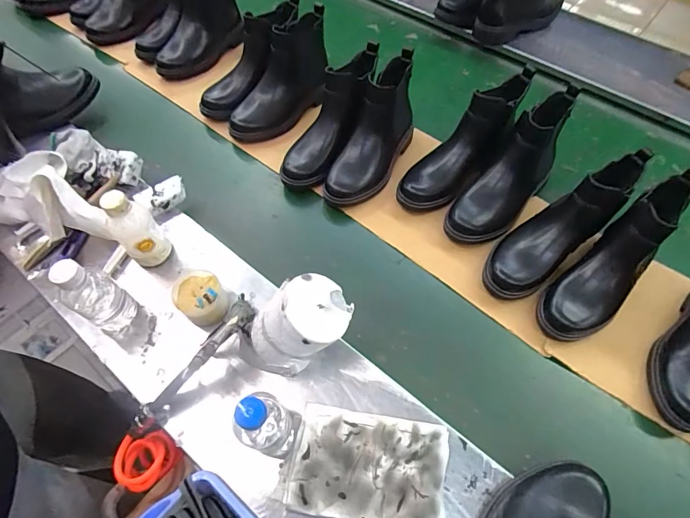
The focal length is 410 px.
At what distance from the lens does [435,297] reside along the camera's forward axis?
0.634m

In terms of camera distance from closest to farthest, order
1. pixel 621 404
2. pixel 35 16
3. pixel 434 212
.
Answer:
pixel 621 404, pixel 434 212, pixel 35 16

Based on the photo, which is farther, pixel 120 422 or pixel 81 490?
pixel 120 422

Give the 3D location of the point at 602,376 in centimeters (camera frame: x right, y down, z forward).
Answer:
(35.6, 16.3, 57.3)

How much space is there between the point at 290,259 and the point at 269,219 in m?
0.097

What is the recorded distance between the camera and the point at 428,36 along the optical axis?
1.020m

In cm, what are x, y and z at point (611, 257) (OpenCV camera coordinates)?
(36.1, -0.3, 55.9)

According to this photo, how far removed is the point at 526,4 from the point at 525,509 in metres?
0.980

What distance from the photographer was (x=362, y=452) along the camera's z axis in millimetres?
480

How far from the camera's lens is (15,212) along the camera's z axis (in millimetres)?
662

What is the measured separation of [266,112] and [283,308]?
48.6 centimetres

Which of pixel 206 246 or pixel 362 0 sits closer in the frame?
pixel 206 246

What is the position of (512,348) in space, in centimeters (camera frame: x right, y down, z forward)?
(23.8, 12.7, 58.8)

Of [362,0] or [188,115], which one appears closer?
[188,115]

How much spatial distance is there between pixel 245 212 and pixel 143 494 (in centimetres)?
44.8

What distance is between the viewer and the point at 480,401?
552mm

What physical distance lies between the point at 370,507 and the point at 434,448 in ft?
0.312

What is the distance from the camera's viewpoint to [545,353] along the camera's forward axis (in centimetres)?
58.7

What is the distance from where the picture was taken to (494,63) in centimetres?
95.3

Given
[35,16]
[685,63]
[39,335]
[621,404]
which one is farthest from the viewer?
[39,335]

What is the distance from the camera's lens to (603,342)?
59.1 cm

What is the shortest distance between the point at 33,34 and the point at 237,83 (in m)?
0.746

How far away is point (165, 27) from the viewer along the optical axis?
921 mm
